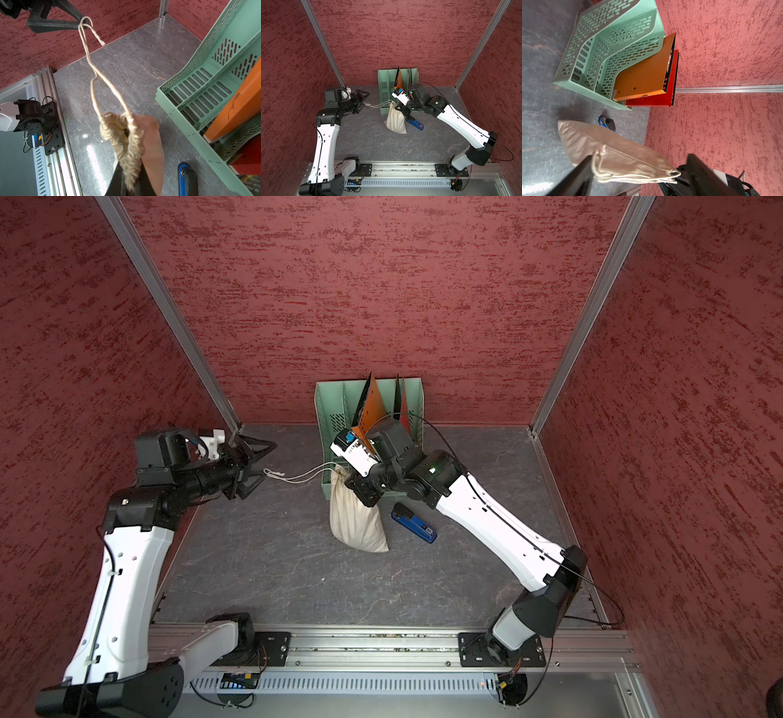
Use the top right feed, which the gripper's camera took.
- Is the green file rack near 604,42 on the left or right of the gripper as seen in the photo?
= left
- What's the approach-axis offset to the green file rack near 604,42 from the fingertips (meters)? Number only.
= 0.399
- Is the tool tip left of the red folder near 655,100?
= Yes
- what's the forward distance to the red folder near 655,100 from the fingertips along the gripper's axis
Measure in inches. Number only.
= 11.9
